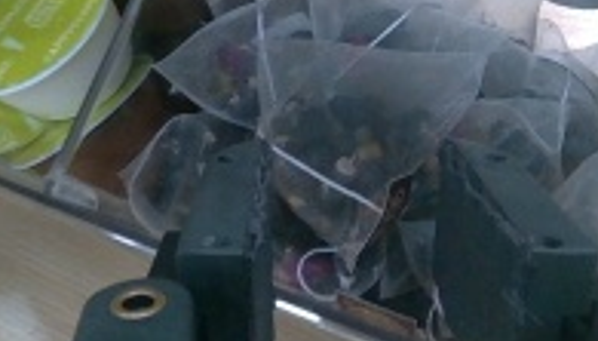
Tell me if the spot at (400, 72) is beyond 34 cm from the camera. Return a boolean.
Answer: false
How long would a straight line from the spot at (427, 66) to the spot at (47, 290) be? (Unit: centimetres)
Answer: 14.9 cm
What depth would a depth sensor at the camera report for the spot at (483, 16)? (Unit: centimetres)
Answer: 18.8 cm
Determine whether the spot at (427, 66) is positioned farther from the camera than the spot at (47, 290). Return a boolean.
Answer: false
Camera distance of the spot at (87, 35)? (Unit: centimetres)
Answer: 16.8 cm
